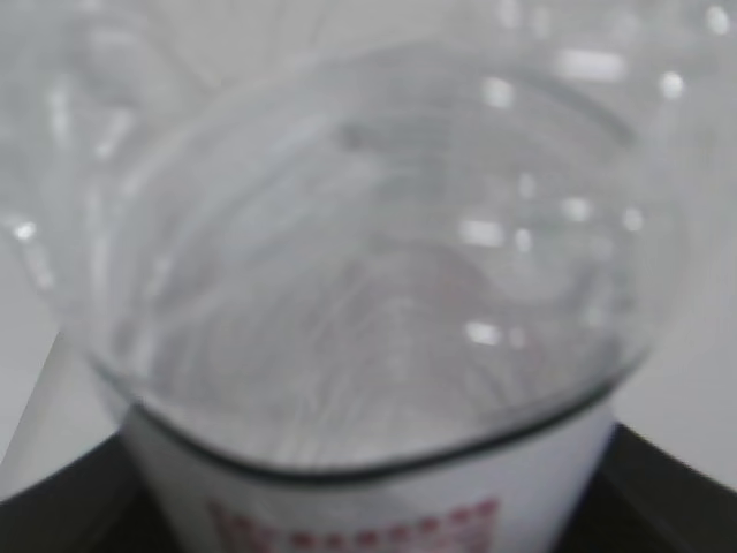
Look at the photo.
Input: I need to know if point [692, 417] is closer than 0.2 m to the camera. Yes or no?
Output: No.
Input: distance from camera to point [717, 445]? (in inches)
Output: 10.8 in.
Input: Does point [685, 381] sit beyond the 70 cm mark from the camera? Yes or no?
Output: No.
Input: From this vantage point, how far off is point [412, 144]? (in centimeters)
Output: 29.9 cm.
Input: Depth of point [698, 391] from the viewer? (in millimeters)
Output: 278 mm.
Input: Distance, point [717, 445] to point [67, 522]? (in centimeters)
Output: 29.9 cm.
